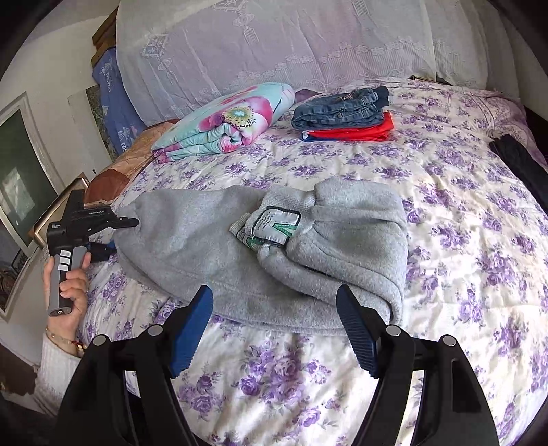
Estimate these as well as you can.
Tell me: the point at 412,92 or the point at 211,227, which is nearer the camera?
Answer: the point at 211,227
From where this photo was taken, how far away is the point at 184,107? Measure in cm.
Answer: ~89.3 centimetres
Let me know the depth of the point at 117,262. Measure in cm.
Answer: ~31.7 centimetres
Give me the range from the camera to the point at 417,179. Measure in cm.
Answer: ~29.6 centimetres
